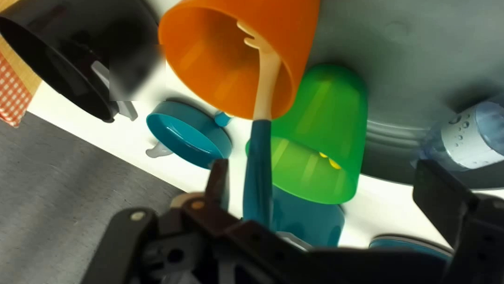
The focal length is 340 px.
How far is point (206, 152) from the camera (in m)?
0.479
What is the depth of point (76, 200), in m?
1.054
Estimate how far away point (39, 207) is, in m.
1.011
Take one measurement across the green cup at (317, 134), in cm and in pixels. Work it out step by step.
Real size ~ 9.9 cm
Opposite edges: (311, 200), (325, 64)
Size in pixels = sqrt((325 - 311)**2 + (200 - 64)**2) = 137 px
